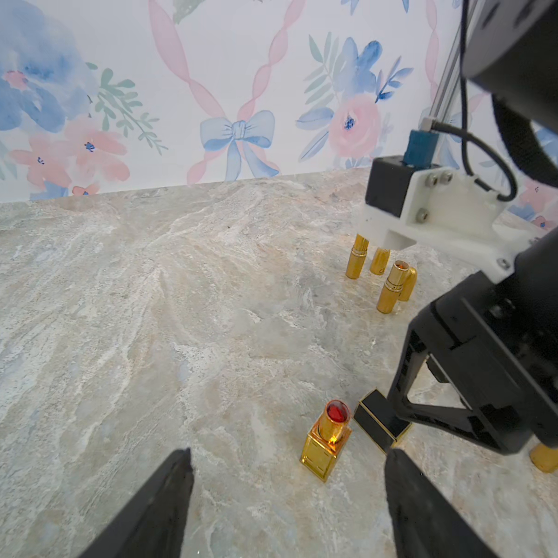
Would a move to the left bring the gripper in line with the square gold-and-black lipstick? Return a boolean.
false
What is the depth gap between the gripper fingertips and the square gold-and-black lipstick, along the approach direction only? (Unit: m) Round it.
0.08 m
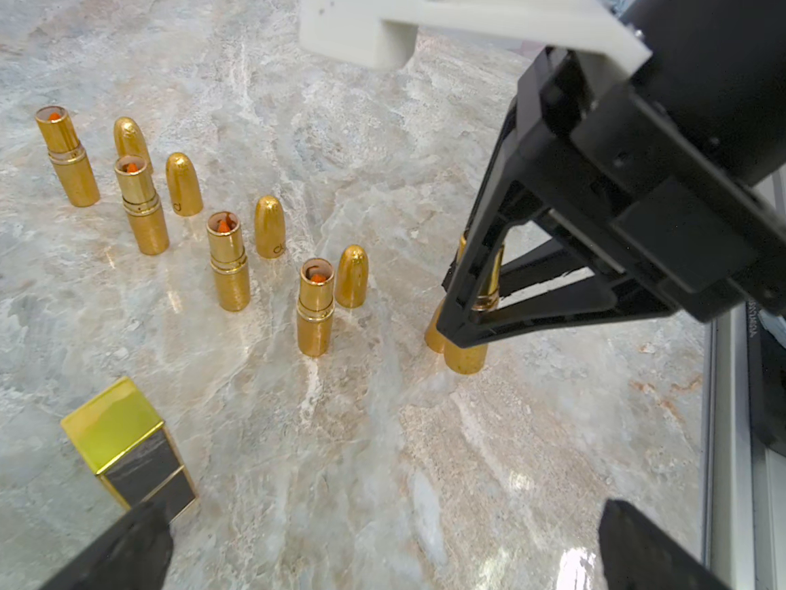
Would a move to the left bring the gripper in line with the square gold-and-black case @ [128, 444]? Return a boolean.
true
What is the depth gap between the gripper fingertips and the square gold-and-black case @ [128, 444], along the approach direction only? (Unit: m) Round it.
0.04 m
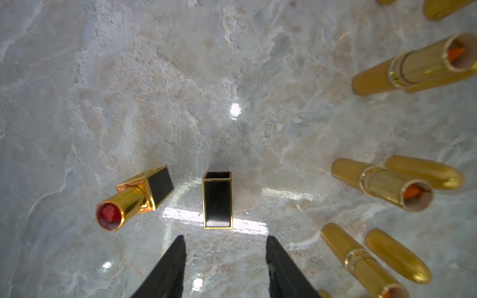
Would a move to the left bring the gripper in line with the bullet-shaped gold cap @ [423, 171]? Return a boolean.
false
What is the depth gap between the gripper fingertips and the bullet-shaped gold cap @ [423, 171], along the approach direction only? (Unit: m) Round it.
0.04 m
